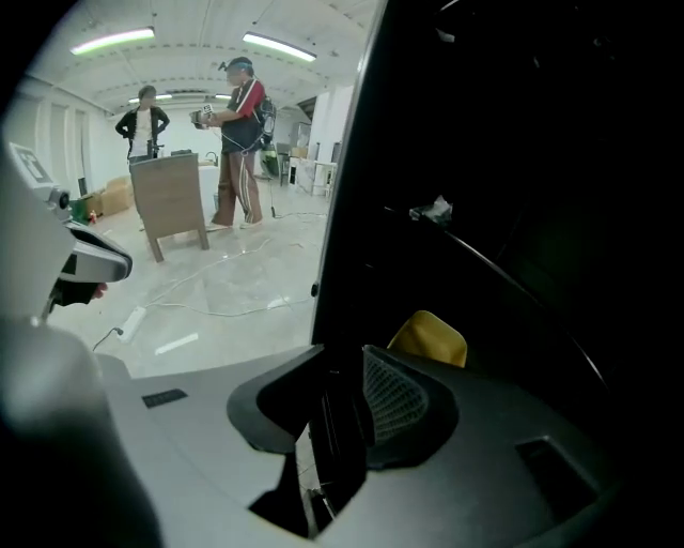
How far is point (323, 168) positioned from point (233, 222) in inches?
97.53

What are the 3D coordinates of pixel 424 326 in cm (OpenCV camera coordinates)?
(14.0, 9.7, 25.0)

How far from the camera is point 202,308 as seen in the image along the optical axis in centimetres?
70.5

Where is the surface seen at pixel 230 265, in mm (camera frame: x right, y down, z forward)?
(-803, -29, 1022)

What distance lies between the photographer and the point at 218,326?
65.9cm

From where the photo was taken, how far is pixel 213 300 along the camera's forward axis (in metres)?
0.767

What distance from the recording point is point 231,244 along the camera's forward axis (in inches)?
48.91

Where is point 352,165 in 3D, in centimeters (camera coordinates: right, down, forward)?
(0.8, -8.6, 11.9)

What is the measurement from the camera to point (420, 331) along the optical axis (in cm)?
24.9

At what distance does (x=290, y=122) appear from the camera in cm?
368.3

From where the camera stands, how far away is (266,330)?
2.360 ft

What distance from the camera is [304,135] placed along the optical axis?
149.58 inches

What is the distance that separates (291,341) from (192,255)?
110.5 centimetres

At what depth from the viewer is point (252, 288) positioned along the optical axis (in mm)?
911

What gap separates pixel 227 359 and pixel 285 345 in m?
0.270

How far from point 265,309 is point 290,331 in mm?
191

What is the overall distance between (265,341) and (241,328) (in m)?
0.151

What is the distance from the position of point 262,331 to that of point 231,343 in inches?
6.14
